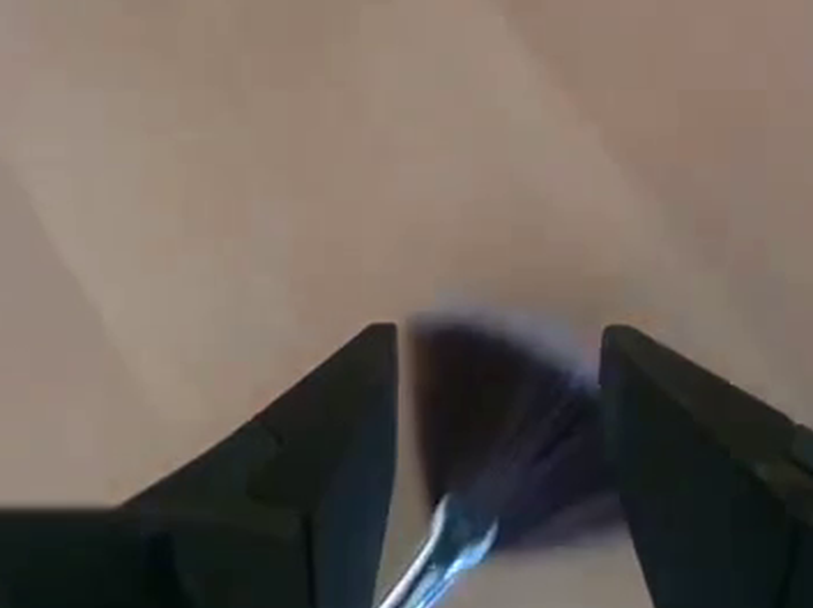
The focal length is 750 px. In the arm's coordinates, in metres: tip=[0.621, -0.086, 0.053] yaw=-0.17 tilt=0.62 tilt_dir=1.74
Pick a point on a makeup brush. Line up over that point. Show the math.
Makeup brush: at (519, 484)
Spot straight below the gripper: (509, 377)
Error right in the picture ≈ 0.002 m
Error up in the picture ≈ -0.016 m
Picture right, in the arm's axes = (cos(yaw), sin(yaw)) = (cos(-0.17), sin(-0.17)) = (0.986, -0.169)
Picture up, in the arm's axes = (-sin(yaw), cos(yaw)) = (0.169, 0.986)
Move = error right × picture right + error up × picture up = 0.002 × (0.986, -0.169) + (-0.016) × (0.169, 0.986) = (-0.001, -0.016) m
New position = tip + move = (0.621, -0.086) + (-0.001, -0.016) = (0.620, -0.102) m
Length of the move = √((-0.001)² + (-0.016)²) = 0.016 m
Already lined up (within 0.02 m)? 0.016 < 0.02, so yes
